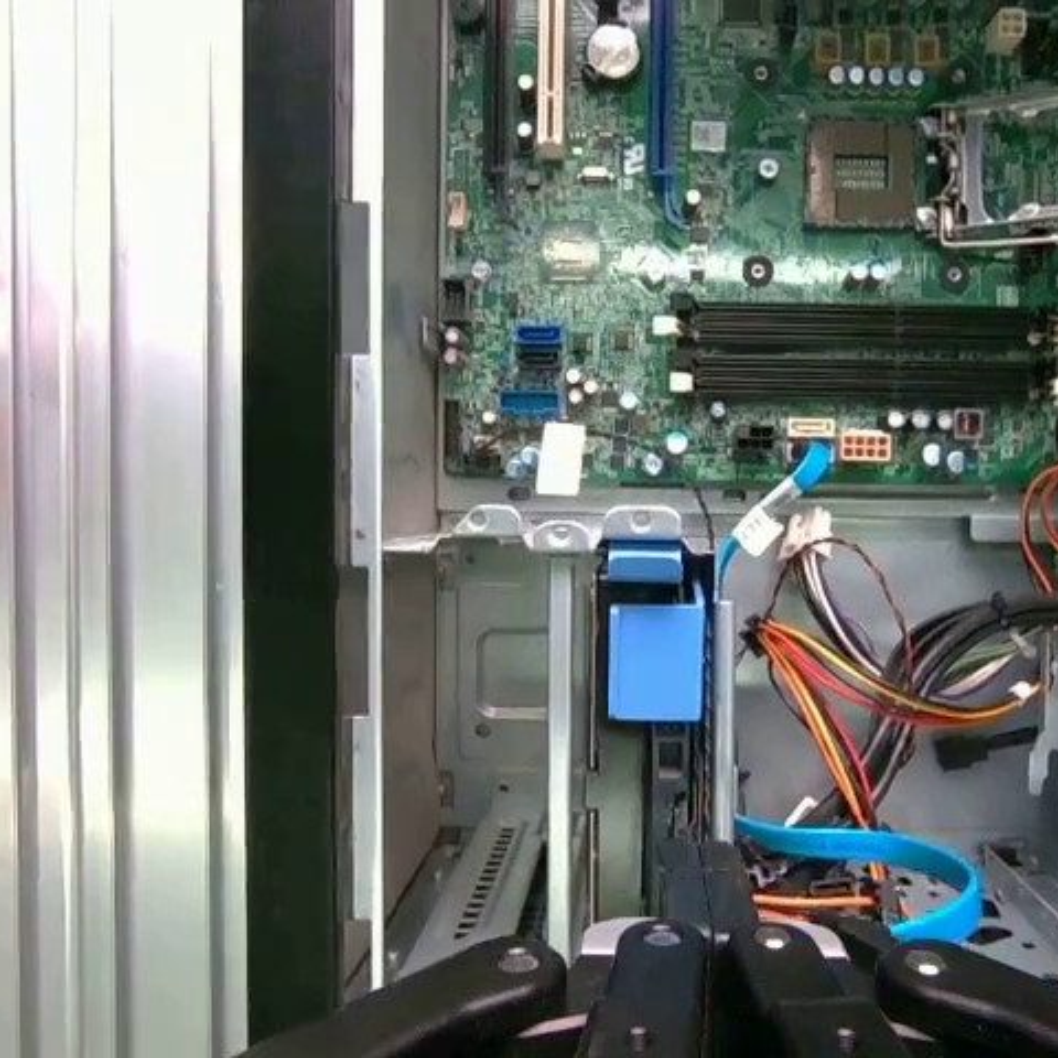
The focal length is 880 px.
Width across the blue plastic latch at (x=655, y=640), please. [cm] 2.1 centimeters
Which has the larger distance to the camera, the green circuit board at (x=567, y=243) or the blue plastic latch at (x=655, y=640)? the green circuit board
